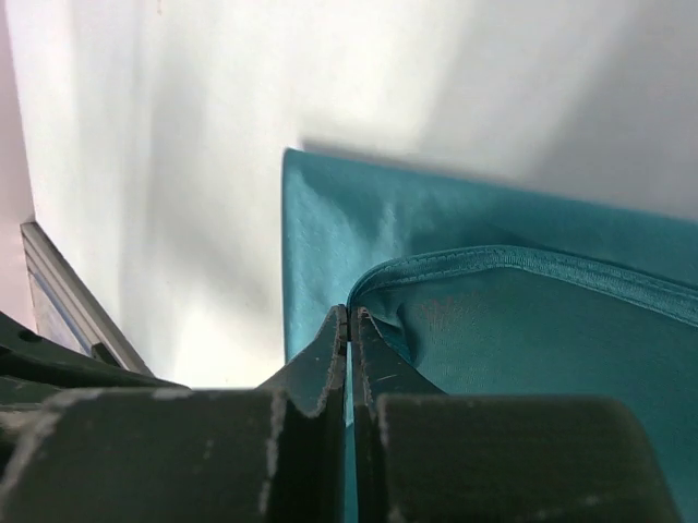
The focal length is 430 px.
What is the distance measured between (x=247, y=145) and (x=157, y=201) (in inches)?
4.60

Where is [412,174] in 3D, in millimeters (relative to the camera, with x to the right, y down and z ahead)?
(21, -32, 153)

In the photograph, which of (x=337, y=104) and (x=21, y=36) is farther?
(x=21, y=36)

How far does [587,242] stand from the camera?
121mm

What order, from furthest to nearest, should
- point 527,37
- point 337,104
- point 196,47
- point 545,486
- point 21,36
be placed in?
point 21,36
point 196,47
point 337,104
point 527,37
point 545,486

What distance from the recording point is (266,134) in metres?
0.21

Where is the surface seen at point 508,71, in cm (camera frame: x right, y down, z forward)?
(4.7, -5.9, 12.9)

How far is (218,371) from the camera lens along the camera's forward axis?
31.1 centimetres

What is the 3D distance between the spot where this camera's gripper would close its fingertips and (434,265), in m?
0.03

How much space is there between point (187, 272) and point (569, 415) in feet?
0.98

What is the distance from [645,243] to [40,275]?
645 millimetres

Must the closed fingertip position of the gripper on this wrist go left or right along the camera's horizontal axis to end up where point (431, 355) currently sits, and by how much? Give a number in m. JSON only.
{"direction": "right", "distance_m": 0.032}

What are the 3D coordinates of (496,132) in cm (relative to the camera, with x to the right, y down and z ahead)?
(4.6, -4.2, 13.6)

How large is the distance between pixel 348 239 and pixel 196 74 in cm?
13.3

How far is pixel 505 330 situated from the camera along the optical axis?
14.5 centimetres

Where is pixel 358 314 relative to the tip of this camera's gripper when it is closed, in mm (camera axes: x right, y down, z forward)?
(3, -1, -16)

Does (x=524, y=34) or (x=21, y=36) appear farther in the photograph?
(x=21, y=36)

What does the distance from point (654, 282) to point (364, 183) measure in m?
0.10

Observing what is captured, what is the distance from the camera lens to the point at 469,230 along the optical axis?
143 millimetres

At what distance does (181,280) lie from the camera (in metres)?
0.31

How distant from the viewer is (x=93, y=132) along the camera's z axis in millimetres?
337

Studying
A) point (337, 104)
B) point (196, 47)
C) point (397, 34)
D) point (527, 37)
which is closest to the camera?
point (527, 37)

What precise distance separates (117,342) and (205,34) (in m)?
0.34

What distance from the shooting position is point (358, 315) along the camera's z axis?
13.2 cm

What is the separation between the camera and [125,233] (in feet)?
1.14

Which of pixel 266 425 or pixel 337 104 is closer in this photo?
pixel 266 425

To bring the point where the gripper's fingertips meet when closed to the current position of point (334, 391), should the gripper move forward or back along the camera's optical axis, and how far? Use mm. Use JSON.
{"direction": "back", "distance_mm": 73}
